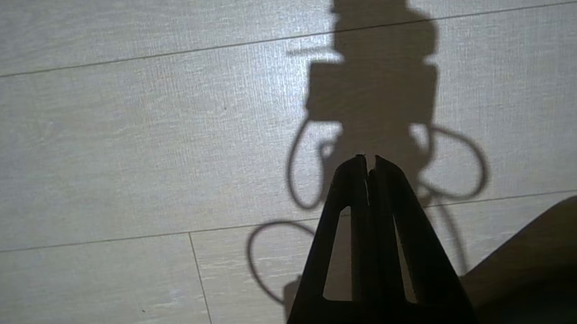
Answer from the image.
Tell me the distance from the viewpoint to point (422,184). Answer in inches.
Answer:
18.6 inches
Any idea how far point (214,143) is from point (230,195) in inches?
Answer:
2.4 inches
how far away is point (496,306) from the camera in this shot
Answer in inches.
Answer:
19.1 inches
From the camera, how far is point (214,143) in inches?
Answer:
19.1 inches
Point (89,40) — depth in inches?
Answer:
18.6 inches
Estimate how far from the lens point (144,147) is. Answer in inches.
Answer:
19.6 inches
